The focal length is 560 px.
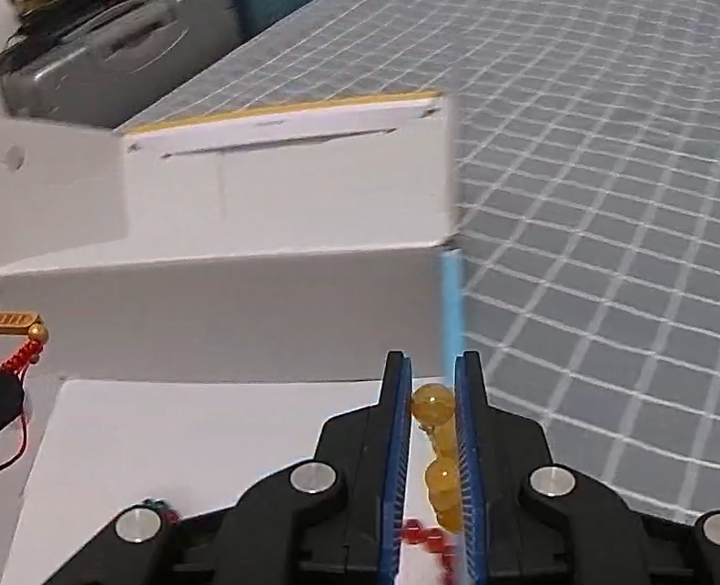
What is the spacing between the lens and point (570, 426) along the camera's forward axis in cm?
33.0

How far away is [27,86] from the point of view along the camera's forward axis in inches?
29.09

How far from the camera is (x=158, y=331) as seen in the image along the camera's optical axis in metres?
0.37

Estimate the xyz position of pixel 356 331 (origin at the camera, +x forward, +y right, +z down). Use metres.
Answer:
(0.347, -0.002, 0.024)

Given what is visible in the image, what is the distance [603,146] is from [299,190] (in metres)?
0.33

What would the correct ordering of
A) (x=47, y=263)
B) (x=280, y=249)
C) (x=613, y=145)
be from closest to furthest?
(x=280, y=249) → (x=47, y=263) → (x=613, y=145)

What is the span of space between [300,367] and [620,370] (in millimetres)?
218

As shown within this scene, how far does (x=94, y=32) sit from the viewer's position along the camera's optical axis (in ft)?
2.65

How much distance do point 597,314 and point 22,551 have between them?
0.47 meters

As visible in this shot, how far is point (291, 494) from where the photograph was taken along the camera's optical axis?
74 millimetres

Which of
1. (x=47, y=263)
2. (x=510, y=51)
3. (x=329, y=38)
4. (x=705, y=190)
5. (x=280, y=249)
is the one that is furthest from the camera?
(x=329, y=38)

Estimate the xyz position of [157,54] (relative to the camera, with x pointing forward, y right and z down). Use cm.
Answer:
(87.5, -36.9, -40.3)

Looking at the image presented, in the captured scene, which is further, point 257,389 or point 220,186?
point 220,186

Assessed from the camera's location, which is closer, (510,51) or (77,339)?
(77,339)

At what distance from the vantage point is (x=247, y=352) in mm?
373

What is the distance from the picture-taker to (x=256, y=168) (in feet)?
1.75

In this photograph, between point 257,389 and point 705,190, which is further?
point 705,190

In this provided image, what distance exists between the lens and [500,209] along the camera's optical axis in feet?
1.65

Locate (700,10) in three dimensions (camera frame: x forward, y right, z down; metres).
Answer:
(0.738, 0.573, -0.478)

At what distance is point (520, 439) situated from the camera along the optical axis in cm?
8.7

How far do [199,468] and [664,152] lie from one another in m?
0.54

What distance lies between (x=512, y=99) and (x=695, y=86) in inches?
10.32

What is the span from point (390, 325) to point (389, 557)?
0.27 m
